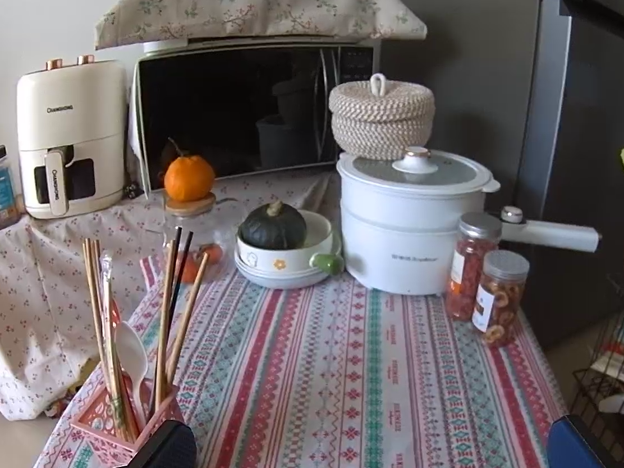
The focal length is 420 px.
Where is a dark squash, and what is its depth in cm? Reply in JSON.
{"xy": [274, 226], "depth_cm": 61.1}
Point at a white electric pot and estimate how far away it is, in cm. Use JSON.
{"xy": [402, 209], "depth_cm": 55.1}
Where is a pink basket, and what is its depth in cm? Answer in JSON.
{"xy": [112, 452], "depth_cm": 28.2}
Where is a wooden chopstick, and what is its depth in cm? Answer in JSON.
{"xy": [171, 366], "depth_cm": 31.3}
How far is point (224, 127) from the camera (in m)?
0.68
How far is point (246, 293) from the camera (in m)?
0.63
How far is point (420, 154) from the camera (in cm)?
60.0
